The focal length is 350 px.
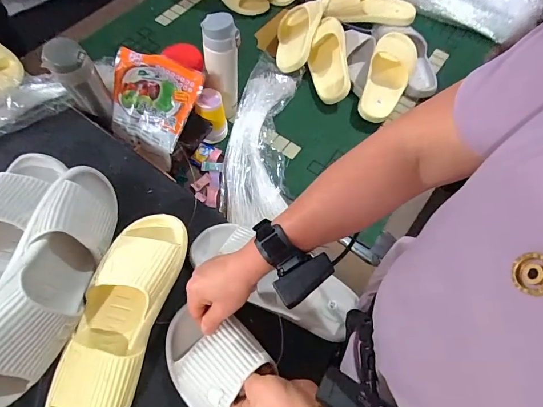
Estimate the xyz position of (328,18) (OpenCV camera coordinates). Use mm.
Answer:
(146, -476, 893)

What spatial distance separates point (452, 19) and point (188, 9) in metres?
0.744

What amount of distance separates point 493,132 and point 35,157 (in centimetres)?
58.5

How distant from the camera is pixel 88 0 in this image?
133.6 centimetres

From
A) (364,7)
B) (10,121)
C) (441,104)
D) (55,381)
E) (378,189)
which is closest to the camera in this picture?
(441,104)

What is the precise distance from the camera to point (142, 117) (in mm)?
663

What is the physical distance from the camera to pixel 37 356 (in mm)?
386

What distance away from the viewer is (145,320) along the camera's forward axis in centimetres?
44.0

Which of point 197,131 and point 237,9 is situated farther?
point 237,9

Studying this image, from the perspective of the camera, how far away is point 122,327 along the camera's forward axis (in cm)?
43.9

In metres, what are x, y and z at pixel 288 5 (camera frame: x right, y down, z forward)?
(0.047, -0.570, 0.999)

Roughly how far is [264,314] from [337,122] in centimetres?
49.8

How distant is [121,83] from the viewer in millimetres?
658

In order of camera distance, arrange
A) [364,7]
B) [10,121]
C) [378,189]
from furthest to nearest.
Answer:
[364,7] → [10,121] → [378,189]

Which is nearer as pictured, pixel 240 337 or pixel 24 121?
pixel 240 337

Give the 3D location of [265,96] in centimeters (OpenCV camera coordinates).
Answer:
(-1.3, -24.8, 80.0)

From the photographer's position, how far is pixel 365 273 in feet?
2.155

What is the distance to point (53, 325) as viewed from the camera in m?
0.387

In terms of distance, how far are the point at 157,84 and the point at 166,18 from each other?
1.371 feet

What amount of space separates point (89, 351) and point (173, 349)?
4.00 inches

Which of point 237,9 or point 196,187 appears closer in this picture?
point 196,187

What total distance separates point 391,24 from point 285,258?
0.806m

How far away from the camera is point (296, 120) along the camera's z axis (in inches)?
32.01
